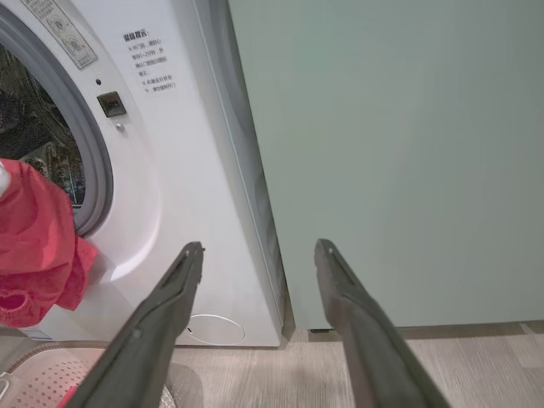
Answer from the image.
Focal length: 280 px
Prompt: What's the depth of the washer at column 166, row 187 in this frame, in centimetres? No need to be exact. Say it as you would aloud.
Response: thirty centimetres

Prompt: What's the depth of the green cabinet at column 432, row 159 in this frame, in centimetres? No need to be exact. Say it as you would aloud.
Response: twenty-eight centimetres

Prompt: What's the depth of the surface at column 260, row 374 in this frame, in centimetres? No need to be exact. Say it as you would aloud.
Response: fifty-one centimetres

Prompt: What's the depth of the surface at column 300, row 105 in this frame, in centimetres? No need to be exact. Say it as you would aloud.
Response: twenty-five centimetres

Prompt: What's the depth of the surface at column 258, row 23 in this frame, in centimetres? No need to be exact. Say it as you would aloud.
Response: twenty-one centimetres

